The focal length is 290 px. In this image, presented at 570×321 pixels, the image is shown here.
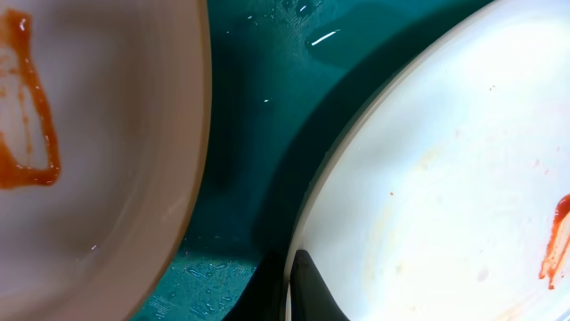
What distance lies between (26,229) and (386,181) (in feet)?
0.332

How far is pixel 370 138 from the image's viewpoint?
3.39 inches

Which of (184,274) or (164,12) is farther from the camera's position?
(184,274)

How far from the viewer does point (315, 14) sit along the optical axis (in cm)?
7.5

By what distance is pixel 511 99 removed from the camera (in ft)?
0.314

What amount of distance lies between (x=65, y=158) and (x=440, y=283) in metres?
0.140

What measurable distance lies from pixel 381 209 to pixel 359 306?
4.3 centimetres

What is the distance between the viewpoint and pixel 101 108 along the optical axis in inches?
2.61

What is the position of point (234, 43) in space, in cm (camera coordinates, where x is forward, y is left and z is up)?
(7.3, 1.3, 3.0)

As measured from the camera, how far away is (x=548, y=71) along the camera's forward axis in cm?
9.6

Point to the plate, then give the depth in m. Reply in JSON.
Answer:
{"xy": [445, 186], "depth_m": 0.102}

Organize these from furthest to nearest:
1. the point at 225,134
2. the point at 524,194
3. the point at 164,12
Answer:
the point at 524,194, the point at 225,134, the point at 164,12

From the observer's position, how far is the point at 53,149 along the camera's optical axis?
0.067m

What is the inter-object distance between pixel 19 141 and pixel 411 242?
4.75 inches

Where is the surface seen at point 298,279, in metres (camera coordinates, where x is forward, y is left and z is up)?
(0.072, -0.003, -0.030)

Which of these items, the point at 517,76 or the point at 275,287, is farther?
the point at 517,76

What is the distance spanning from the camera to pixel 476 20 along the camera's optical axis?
8.2cm

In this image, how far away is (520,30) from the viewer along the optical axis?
0.086 meters
